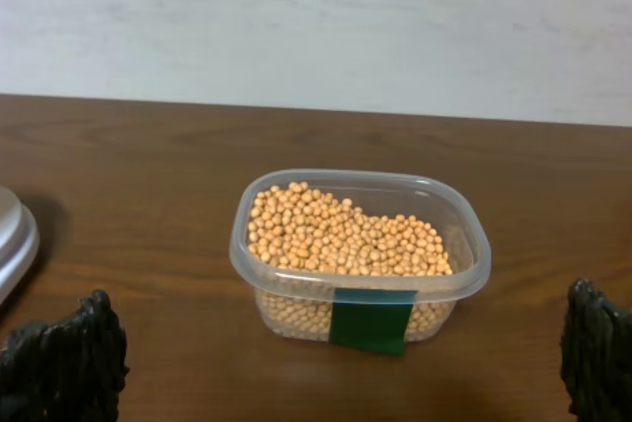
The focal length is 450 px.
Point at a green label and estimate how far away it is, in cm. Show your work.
Position in the image: (370, 325)
Edge pixels: (333, 314), (406, 323)
Apparent size = √((406 − 333)² + (323 − 314)²) = 74 px
Actual size ≈ 4.5 cm
Depth = focal length × actual size ÷ apparent size = 450 × 4.5 ÷ 74 = 27.4 cm
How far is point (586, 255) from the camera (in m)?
0.393
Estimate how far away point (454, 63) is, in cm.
59.5
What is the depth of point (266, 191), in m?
0.311
